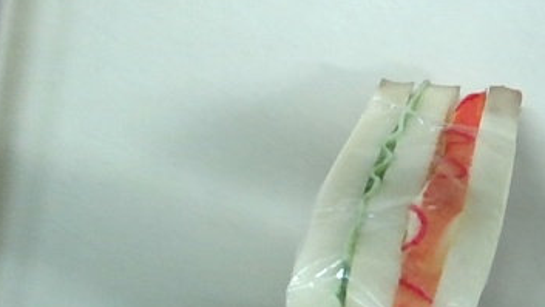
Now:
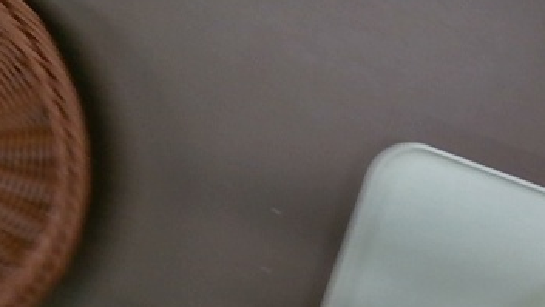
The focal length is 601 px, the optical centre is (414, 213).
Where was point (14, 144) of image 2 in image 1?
out of view
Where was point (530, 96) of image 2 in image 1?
out of view
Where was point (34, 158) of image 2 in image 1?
out of view
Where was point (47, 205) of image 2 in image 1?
out of view
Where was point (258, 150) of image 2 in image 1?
out of view
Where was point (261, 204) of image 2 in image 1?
out of view
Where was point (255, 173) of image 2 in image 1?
out of view
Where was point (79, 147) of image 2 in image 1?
out of view
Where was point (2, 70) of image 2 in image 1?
out of view
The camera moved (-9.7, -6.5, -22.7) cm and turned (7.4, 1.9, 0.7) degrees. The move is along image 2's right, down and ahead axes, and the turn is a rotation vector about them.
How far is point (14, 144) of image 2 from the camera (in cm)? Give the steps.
Match in image 1: out of view, so can't triangulate
Depth ~ 42.0 cm
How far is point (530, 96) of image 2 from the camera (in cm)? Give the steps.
Match in image 1: out of view, so can't triangulate
Depth ~ 43.3 cm
